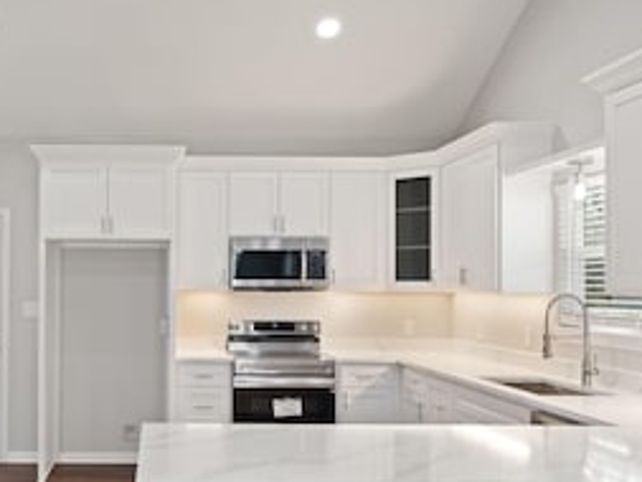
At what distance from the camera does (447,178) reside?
6.34m

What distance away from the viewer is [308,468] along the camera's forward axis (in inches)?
98.2

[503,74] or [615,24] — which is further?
[503,74]

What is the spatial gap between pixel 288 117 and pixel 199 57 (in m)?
0.97

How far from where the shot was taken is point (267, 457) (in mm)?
2615

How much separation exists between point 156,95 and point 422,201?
6.73 ft

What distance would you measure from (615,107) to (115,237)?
3.41 meters

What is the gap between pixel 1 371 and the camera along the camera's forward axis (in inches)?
254

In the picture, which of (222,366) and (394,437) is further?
(222,366)

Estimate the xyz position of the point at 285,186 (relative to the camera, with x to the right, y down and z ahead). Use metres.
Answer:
(-0.28, -0.39, 6.50)

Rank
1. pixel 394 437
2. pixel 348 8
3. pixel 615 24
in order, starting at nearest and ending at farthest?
pixel 394 437 → pixel 615 24 → pixel 348 8

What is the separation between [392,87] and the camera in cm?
659

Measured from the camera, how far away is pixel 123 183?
6.16 m

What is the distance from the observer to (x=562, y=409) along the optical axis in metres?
3.94

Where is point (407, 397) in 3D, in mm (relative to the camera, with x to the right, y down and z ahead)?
(537, 1022, 5923)

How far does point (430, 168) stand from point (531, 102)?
892 millimetres

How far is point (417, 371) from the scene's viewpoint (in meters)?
5.74

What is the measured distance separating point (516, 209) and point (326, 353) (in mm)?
1775

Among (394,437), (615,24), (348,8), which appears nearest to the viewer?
(394,437)

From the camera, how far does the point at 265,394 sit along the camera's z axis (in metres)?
5.96

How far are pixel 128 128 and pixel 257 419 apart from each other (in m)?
2.42

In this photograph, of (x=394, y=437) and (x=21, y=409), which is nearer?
(x=394, y=437)

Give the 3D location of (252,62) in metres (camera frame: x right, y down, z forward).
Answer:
(-0.49, -1.23, 6.17)
